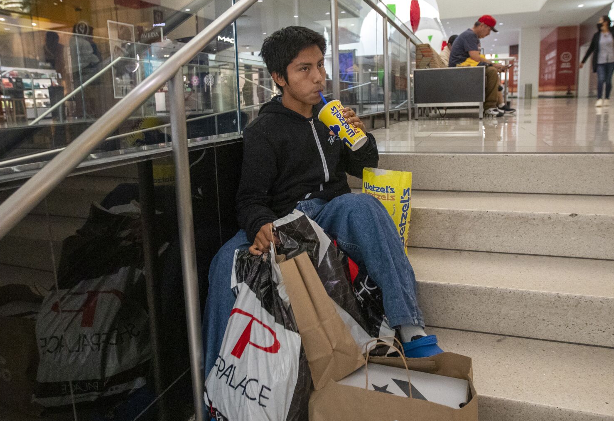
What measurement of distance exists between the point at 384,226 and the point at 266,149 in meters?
0.46

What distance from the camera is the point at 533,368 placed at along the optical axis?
4.93 feet

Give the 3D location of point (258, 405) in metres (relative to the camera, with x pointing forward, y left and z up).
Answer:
(1.21, 0.11, -0.45)

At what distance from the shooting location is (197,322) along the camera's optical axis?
136 centimetres

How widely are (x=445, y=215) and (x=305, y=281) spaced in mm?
934

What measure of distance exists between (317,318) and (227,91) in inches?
41.6

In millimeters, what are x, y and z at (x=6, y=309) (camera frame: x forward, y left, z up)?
(991, 589, -194)

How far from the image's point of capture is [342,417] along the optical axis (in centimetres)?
115

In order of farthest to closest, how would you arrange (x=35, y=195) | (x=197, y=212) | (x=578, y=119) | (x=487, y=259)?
(x=578, y=119), (x=487, y=259), (x=197, y=212), (x=35, y=195)

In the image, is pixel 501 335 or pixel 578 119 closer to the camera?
pixel 501 335

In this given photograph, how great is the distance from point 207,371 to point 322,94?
3.32ft

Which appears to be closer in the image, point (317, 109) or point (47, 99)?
point (47, 99)

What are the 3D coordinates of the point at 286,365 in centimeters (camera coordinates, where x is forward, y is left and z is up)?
(121, 5, -36)

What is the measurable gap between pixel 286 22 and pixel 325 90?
0.73 meters

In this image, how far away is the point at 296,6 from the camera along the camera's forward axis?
282 cm

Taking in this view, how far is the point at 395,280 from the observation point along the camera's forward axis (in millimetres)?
1515

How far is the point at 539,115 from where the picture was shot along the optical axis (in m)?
6.38

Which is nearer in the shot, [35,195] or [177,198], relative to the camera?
[35,195]

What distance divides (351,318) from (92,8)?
67.2 inches

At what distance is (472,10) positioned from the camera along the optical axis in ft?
56.2

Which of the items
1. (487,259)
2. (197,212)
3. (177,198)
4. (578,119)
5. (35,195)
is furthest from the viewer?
(578,119)

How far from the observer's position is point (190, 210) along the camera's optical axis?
4.32ft

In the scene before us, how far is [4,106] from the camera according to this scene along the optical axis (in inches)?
59.4
